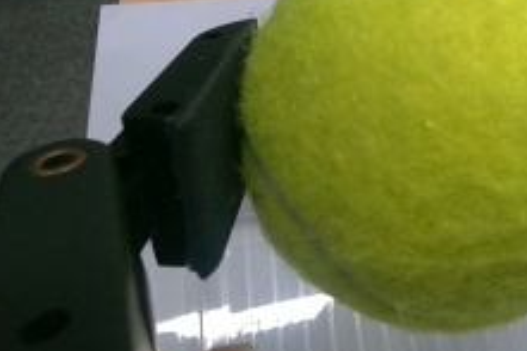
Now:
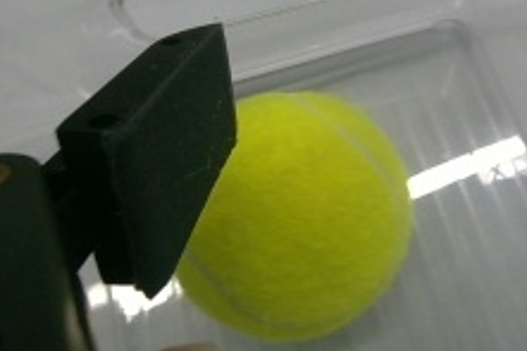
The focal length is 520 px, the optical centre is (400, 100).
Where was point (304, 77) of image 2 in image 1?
hidden
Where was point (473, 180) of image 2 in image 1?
hidden
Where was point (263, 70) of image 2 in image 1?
hidden
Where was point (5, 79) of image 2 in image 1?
hidden
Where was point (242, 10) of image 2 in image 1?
hidden
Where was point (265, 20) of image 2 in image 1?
hidden
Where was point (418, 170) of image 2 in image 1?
hidden
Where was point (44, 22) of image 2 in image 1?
hidden
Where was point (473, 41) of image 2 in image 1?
hidden
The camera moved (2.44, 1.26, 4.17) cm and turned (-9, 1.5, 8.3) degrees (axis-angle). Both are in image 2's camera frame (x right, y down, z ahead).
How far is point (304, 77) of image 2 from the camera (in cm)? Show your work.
Match in image 1: hidden, so can't triangulate
Depth ≈ 20.1 cm
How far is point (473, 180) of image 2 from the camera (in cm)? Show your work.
Match in image 1: hidden, so can't triangulate
Depth ≈ 18.9 cm
